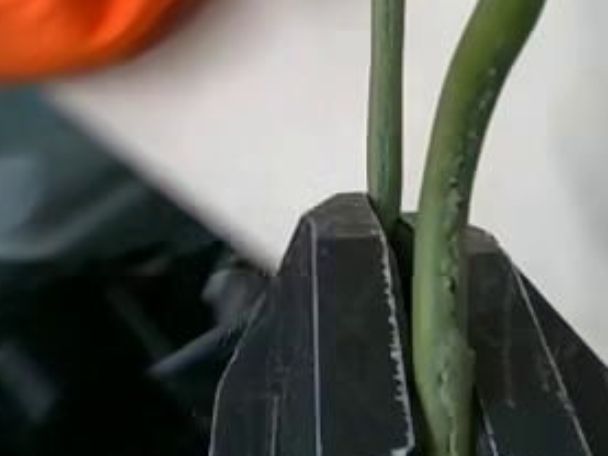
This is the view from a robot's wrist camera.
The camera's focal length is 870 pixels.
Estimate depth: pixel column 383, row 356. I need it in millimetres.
66 millimetres

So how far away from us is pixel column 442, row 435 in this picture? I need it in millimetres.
64 millimetres

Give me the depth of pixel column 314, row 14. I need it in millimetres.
174 millimetres

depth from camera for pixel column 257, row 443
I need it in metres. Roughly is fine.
0.06 metres

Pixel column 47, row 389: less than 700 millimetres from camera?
yes

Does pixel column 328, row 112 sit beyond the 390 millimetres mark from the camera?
no

